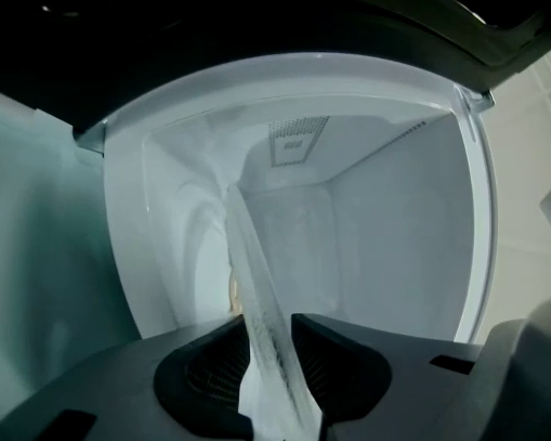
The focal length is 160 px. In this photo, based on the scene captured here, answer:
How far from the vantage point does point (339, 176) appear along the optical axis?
0.263 m

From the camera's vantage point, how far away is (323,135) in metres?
0.161

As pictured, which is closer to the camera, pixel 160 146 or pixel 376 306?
pixel 160 146

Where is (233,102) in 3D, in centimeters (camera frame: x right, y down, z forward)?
(-1.7, -5.2, 6.2)

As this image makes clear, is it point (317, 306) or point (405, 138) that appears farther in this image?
point (317, 306)

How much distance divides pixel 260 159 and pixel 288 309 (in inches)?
11.88

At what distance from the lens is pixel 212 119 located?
70mm

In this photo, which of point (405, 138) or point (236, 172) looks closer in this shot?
point (405, 138)

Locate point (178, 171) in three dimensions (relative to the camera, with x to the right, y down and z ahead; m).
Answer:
(-0.063, -0.033, 0.095)

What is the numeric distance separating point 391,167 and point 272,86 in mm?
152

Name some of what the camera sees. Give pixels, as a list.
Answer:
- clear glass turntable plate (254,284)

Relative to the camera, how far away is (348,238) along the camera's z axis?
286mm

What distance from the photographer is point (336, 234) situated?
316mm

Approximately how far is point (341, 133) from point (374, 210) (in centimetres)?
11.8

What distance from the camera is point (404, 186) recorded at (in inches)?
5.70

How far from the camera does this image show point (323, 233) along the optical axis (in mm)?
322

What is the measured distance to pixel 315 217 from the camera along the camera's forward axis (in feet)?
1.052

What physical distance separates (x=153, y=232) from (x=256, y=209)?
0.255 m
